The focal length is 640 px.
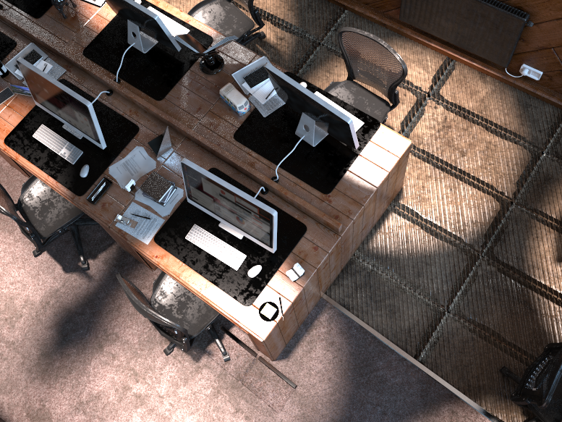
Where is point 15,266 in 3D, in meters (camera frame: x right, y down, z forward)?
(-2.19, 0.45, 5.21)

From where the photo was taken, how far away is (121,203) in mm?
4528

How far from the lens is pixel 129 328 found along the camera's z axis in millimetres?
4913

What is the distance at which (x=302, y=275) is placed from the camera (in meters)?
4.20

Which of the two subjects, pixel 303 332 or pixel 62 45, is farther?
pixel 62 45

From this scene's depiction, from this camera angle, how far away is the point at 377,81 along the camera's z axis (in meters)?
4.86

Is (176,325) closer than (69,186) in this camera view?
Yes

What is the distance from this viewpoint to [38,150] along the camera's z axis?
475 cm

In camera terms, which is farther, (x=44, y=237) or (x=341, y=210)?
(x=44, y=237)

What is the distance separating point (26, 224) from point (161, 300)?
1.07 metres

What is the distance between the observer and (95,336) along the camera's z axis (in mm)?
4920

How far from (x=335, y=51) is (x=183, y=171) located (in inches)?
92.7

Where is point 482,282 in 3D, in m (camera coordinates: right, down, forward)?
(1.50, 0.54, 4.84)

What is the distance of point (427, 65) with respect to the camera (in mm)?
5622

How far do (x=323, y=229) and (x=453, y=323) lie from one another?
128cm

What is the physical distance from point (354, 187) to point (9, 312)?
9.57 feet

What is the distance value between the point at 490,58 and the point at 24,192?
387 cm

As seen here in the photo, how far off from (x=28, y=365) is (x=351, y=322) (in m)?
2.50

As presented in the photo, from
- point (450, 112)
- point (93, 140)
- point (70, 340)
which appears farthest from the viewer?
point (450, 112)

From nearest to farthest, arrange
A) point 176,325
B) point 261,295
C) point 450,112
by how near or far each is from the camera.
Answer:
point 176,325
point 261,295
point 450,112

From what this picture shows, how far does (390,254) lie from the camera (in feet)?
16.4

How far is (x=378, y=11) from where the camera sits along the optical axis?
5778 millimetres

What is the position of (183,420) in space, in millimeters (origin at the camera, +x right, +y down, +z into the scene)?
(-709, 1518, 4611)
